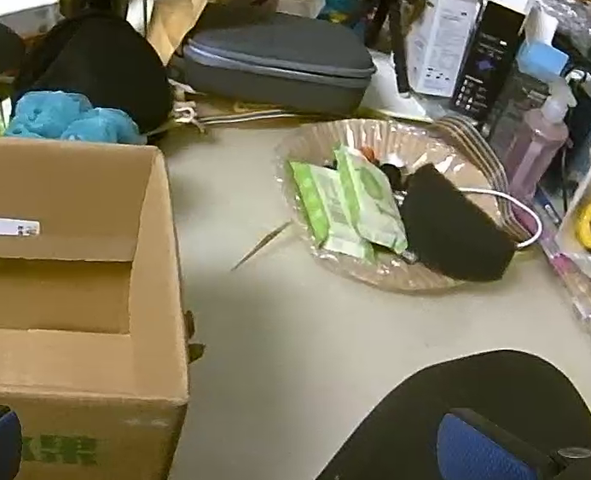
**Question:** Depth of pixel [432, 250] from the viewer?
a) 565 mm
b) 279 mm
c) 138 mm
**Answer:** a)

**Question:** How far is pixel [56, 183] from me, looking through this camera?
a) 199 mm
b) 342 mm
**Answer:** b)

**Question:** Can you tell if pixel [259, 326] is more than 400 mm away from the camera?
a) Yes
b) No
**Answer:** a)

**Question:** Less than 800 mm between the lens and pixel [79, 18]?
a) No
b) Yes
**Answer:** b)

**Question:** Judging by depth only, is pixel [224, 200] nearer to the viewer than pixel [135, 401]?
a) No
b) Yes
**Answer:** a)

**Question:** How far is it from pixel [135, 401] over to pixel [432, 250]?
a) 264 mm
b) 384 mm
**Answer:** b)

